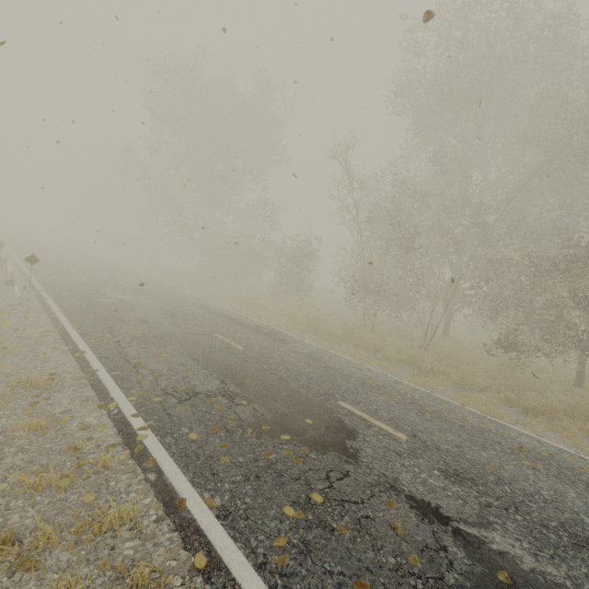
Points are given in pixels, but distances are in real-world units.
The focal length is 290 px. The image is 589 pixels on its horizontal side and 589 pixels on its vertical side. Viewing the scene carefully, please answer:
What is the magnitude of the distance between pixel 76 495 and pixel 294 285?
771 inches

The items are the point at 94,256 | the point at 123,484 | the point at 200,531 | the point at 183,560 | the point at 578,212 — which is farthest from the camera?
the point at 94,256

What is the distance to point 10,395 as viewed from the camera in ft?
15.9

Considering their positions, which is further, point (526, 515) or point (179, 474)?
point (526, 515)

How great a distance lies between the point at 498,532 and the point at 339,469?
1.97m

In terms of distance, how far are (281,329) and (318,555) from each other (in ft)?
34.0

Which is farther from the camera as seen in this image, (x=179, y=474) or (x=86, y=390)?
(x=86, y=390)

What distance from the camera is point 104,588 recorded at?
8.11 feet

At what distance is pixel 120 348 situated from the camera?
7.16m

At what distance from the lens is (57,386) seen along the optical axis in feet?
17.4

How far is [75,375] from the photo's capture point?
579 centimetres

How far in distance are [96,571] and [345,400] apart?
4818mm

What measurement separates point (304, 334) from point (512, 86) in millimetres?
15550

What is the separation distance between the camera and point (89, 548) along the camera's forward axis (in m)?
2.76

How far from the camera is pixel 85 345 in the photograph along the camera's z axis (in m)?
7.03

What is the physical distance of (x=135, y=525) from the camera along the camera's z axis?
3.03m

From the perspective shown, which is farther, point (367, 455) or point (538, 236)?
point (538, 236)

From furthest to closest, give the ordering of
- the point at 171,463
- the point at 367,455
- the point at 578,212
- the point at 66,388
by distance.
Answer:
the point at 578,212
the point at 66,388
the point at 367,455
the point at 171,463

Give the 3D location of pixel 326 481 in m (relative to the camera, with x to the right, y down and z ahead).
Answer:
(0.42, 2.48, 3.90)

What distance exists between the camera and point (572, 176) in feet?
38.2

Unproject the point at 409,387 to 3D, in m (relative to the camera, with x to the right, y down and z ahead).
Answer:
(3.31, 2.68, 8.45)

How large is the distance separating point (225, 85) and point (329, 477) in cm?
3160

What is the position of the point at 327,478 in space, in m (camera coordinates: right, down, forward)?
(0.44, 2.47, 3.97)
